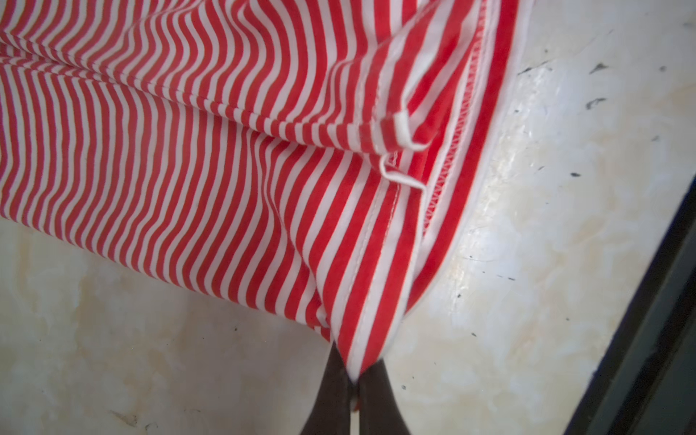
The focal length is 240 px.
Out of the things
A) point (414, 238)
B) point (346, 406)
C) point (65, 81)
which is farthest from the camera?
point (65, 81)

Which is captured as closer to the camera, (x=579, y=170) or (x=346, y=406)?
(x=346, y=406)

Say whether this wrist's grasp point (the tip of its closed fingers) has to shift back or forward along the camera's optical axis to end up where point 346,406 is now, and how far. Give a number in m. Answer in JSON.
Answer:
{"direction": "back", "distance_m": 0.034}

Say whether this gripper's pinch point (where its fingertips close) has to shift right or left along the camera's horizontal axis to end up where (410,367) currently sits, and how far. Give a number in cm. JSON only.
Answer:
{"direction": "right", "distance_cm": 3.4}

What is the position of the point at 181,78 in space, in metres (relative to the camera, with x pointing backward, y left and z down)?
(-0.126, 0.087, -0.065)

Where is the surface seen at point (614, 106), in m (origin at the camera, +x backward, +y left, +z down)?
(-0.110, -0.121, -0.045)

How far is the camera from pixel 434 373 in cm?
13.4

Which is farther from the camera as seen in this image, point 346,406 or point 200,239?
point 200,239

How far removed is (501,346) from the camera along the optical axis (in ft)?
0.418

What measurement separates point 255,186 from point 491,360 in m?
0.152

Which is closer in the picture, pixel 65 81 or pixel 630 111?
pixel 630 111

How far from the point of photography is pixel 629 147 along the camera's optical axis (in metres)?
0.111

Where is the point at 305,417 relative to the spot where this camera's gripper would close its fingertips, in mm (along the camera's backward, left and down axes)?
(-51, 27, 66)

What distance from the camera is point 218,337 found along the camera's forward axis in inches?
5.84

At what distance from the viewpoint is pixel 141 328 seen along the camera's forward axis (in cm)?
15.5

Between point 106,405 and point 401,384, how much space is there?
20.0cm

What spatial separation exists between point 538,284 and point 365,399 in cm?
10.9

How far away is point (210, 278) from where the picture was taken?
0.436 ft

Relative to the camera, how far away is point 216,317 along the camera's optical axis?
14.7cm

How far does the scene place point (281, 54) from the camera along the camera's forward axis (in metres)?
0.118

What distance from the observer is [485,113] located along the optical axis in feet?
0.336

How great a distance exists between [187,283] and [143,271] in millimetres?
30

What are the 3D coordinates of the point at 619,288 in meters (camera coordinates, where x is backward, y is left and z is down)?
(-0.118, -0.131, 0.035)

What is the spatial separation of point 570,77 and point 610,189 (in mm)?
52

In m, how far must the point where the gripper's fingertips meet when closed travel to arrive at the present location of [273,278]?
0.054

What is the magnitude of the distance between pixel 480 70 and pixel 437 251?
7.2cm

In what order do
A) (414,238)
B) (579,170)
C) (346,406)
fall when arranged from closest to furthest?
(346,406) → (414,238) → (579,170)
